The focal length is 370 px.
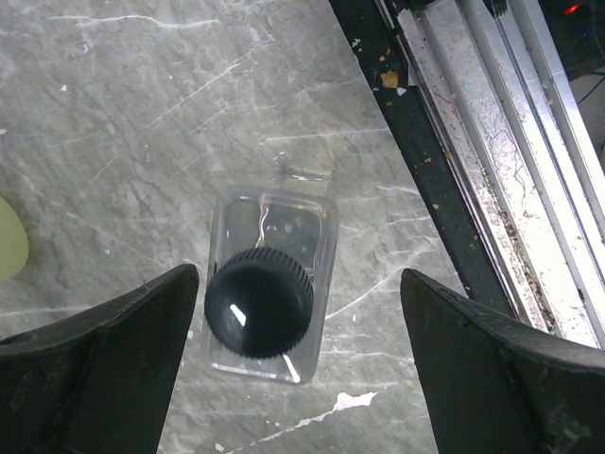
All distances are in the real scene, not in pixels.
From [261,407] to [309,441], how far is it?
0.053 m

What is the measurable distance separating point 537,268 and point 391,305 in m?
0.116

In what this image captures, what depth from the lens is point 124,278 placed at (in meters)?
0.314

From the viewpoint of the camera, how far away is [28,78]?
0.291m

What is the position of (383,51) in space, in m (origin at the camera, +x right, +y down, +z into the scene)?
(0.063, -0.137, 0.284)

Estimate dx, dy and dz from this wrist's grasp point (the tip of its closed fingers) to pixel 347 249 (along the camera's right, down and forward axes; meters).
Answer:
(0.035, -0.003, 0.146)

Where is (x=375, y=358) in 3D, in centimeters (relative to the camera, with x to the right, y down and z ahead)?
(6.2, 10.8, 30.9)

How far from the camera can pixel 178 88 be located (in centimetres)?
28.4

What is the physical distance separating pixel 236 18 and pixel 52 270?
25.9cm

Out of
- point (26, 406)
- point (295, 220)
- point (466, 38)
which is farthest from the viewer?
point (466, 38)

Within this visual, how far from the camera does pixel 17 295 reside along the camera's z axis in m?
0.325

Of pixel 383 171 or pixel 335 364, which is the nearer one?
pixel 383 171

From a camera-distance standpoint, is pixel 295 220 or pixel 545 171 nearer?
pixel 295 220

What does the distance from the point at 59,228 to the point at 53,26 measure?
0.523 feet

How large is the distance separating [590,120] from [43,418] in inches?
13.56

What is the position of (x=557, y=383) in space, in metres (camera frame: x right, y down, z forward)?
(0.044, 0.026, 0.063)

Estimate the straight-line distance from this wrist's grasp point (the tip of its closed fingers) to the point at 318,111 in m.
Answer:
0.169

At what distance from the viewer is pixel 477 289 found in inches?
11.82

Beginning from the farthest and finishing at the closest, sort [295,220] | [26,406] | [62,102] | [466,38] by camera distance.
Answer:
[62,102]
[466,38]
[295,220]
[26,406]

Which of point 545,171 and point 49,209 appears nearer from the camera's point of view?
point 545,171

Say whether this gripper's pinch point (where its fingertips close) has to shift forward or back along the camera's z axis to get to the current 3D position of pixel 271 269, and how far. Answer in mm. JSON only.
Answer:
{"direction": "back", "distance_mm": 35}

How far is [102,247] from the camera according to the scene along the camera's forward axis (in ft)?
1.019

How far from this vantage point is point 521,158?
27.3 centimetres

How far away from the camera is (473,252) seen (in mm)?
299

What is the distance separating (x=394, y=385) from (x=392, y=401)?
1.5 cm

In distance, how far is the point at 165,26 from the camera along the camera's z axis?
27.7cm

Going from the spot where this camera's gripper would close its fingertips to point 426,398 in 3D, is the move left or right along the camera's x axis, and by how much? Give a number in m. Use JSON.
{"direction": "right", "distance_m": 0.041}
